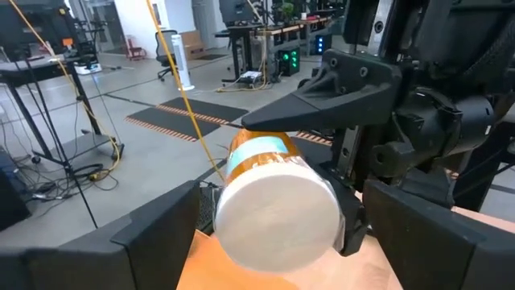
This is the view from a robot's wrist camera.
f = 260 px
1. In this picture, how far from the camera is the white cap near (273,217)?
Approximately 9.2 cm.
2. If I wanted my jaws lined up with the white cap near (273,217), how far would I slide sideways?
0.5 cm left.
